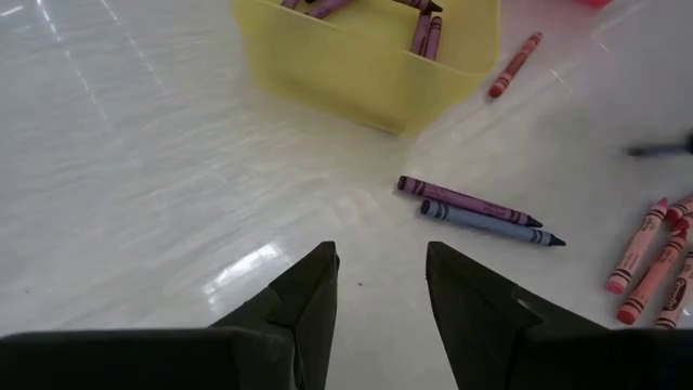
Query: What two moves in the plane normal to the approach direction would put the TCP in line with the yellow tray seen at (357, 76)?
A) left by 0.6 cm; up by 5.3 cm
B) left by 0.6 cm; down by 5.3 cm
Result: A)
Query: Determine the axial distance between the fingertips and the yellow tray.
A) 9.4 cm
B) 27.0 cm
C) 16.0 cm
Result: A)
